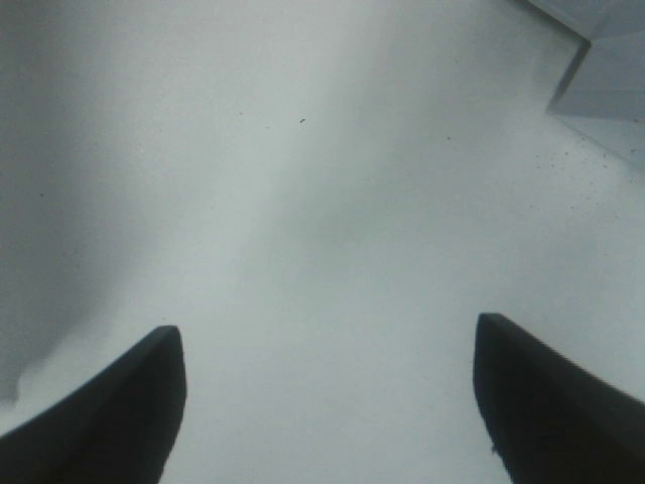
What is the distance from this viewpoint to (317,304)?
0.852ft

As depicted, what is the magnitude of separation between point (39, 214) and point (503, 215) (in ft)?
0.728

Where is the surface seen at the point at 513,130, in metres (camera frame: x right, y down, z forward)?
(0.090, -0.044, 0.240)

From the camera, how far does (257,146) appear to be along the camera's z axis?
234 millimetres

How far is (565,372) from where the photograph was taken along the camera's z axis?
0.090m

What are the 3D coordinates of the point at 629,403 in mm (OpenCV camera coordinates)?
(48, 28, 80)

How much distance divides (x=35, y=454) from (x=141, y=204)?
0.593 ft

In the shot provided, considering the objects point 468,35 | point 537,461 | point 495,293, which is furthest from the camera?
point 495,293

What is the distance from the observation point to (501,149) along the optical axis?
0.795 feet

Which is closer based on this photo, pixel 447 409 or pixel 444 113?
pixel 444 113

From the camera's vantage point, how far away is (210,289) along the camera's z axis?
0.831 ft

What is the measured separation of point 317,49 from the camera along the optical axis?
0.734 feet

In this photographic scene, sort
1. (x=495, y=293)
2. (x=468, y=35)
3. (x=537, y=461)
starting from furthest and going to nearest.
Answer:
(x=495, y=293) > (x=468, y=35) > (x=537, y=461)

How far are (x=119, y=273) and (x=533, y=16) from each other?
0.743ft

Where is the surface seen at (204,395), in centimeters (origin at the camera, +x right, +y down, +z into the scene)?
(-6.3, 9.2, 27.1)

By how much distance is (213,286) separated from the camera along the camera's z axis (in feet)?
0.830

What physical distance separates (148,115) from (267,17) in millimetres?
68

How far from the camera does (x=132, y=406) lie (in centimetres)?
9.0

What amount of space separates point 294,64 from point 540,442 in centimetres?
18.1

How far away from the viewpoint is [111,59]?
8.65 inches

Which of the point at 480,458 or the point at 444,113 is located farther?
the point at 480,458

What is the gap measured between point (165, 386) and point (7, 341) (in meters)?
0.196

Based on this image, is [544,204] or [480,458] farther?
[480,458]
